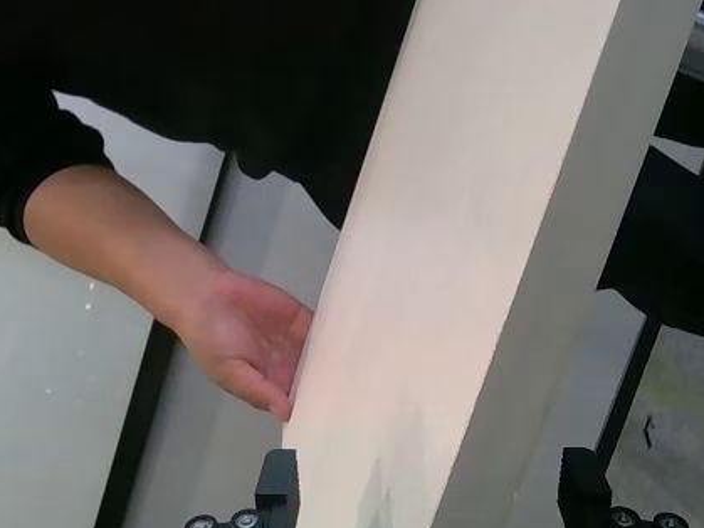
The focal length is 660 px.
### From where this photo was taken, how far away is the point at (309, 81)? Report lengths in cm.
57.4 cm

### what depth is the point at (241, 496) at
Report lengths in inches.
55.2 in

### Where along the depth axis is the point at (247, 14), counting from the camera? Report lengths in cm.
54.2 cm

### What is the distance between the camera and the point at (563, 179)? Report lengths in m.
0.133 m

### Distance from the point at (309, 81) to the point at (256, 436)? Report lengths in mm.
979 mm

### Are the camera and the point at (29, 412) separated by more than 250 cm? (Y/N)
N

